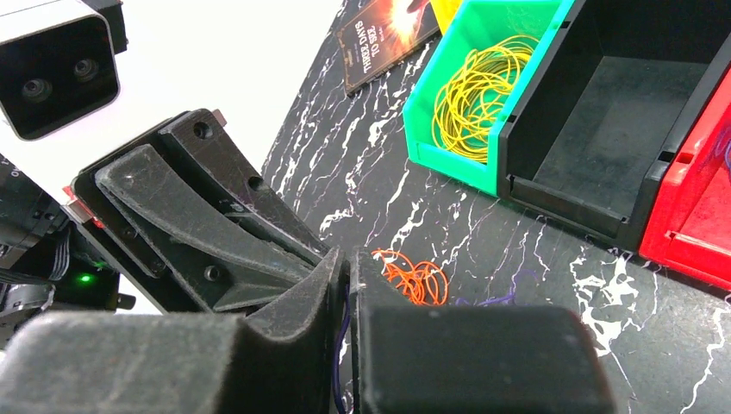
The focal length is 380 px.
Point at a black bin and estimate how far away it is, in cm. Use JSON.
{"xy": [633, 68], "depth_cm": 33.4}
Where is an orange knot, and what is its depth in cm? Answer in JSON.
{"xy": [417, 285], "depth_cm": 41.0}
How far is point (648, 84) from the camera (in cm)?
32.2
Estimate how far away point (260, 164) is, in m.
0.73
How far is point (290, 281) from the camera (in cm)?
14.9
